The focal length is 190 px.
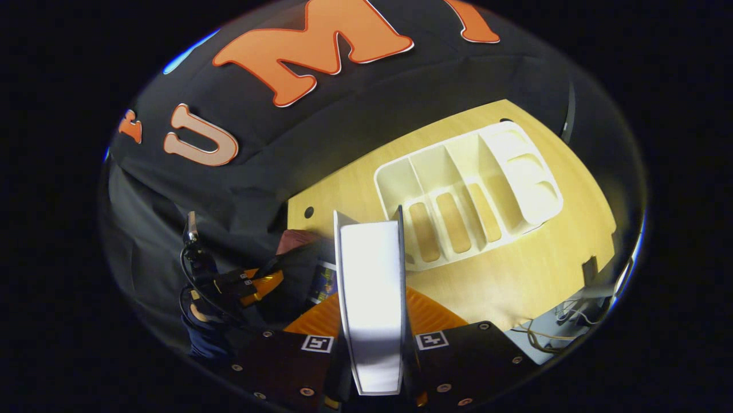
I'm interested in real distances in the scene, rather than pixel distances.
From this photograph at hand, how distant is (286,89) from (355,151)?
0.36 meters

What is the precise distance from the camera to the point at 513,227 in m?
0.31

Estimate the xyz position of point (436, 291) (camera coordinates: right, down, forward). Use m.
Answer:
(0.169, 0.224, 0.388)

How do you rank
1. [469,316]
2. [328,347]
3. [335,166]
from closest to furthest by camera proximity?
[328,347], [469,316], [335,166]

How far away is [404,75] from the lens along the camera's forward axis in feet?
1.07

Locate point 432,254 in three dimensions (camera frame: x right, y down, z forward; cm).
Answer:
(16.2, 12.4, 42.7)

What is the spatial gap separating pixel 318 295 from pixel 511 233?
0.56 m

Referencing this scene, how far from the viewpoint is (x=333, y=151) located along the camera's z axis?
23.20 inches

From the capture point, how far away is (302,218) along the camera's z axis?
735mm

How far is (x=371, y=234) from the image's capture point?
105mm

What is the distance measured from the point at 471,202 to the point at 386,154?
370 millimetres

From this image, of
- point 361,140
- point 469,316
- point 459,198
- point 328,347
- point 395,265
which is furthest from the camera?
point 361,140

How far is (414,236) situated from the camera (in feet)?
1.52

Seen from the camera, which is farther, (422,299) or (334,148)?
(334,148)

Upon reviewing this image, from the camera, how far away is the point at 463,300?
34.4 cm

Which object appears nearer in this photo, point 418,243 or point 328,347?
point 328,347

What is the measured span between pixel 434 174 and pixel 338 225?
0.36 metres

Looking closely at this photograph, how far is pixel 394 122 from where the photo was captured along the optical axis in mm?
524

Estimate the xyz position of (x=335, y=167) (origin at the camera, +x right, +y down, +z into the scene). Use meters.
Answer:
(-0.126, -0.193, 0.692)

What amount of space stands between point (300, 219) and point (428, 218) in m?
0.52

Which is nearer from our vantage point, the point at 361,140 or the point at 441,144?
the point at 441,144

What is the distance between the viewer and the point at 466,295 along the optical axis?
0.35 m

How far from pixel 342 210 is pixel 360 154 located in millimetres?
245
